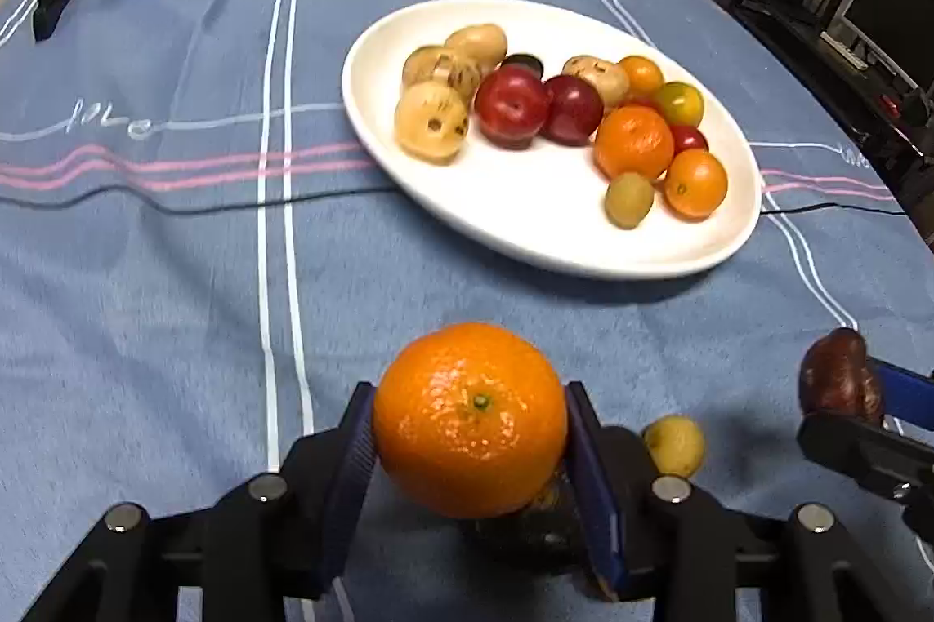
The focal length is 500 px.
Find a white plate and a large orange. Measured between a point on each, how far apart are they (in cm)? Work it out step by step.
White plate: pixel (533, 205), depth ≈ 25.4 cm
Large orange: pixel (469, 411), depth ≈ 9.7 cm
Offset across the image ≈ 6.8 cm
Depth offset = 25.4 - 9.7 = 15.7 cm
Distance = sqrt(offset across the image^2 + depth offset^2) = sqrt(6.8^2 + 15.7^2) = 17.1 cm
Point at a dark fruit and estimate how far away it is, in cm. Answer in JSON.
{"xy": [574, 102], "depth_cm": 26.7}
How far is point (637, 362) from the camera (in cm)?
21.2
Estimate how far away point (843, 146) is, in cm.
38.5
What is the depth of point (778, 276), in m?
0.262
